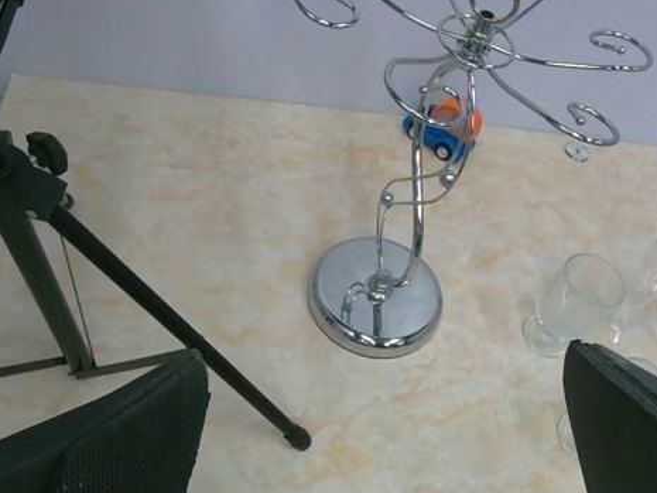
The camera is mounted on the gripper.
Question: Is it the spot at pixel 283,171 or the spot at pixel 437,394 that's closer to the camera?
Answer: The spot at pixel 437,394.

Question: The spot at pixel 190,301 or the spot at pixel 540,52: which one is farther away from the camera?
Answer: The spot at pixel 540,52.

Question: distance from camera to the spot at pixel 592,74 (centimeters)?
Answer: 84.0 centimetres.

